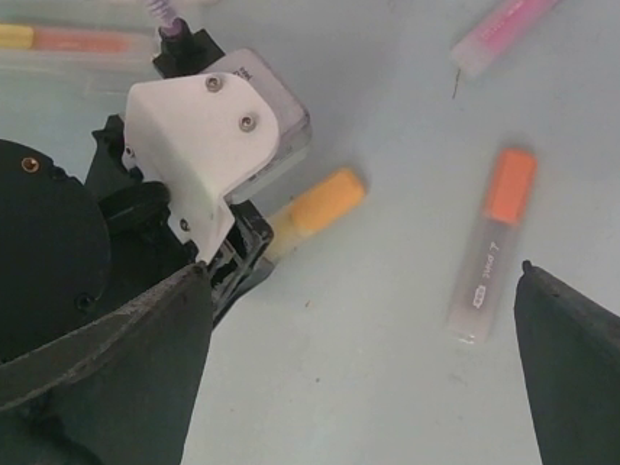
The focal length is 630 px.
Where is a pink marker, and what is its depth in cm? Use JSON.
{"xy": [510, 21], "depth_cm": 39.3}
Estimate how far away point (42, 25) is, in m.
0.414
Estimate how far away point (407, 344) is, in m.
0.364
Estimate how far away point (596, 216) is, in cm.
37.6
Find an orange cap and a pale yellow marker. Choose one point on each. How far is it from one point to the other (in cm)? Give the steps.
Orange cap: at (514, 170), depth ≈ 36.9 cm
Pale yellow marker: at (331, 199), depth ≈ 36.8 cm
Offset in the image plane ≈ 11.0 cm
Depth offset = 36.9 - 36.8 = 0.1 cm
Distance = sqrt(offset in the image plane^2 + depth offset^2) = sqrt(11.0^2 + 0.1^2) = 11.0 cm
